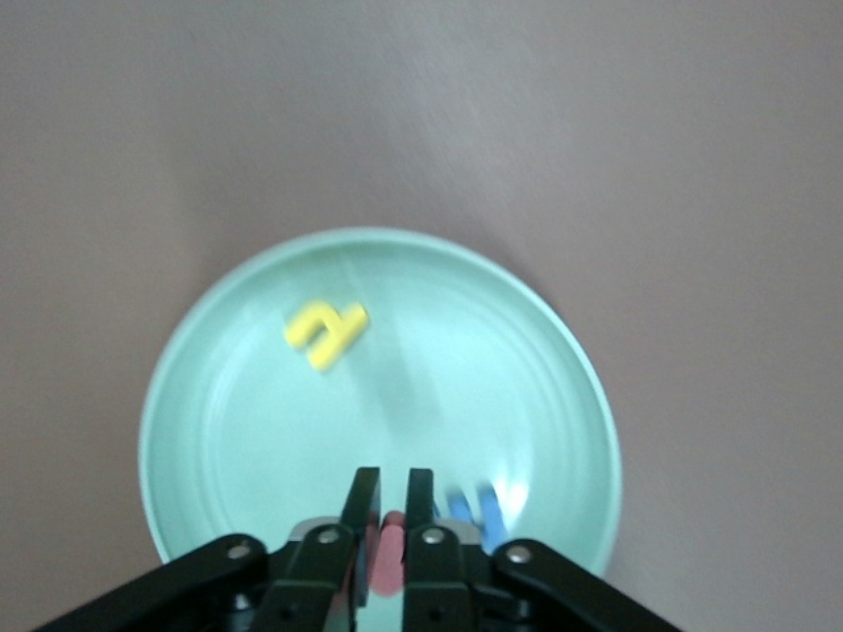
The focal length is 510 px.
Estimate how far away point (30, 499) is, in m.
0.252
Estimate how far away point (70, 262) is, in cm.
24.2
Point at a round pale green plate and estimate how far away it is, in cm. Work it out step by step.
Position in the image: (466, 382)
Edges: (149, 391), (607, 405)
Size in pixels = √((607 - 149)² + (405 - 391)²) = 458 px
Actual size ≈ 18.7 cm
Distance = focal length · actual size / size in pixels = 510 · 18.7 / 458 = 20.8 cm
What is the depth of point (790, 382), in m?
0.218
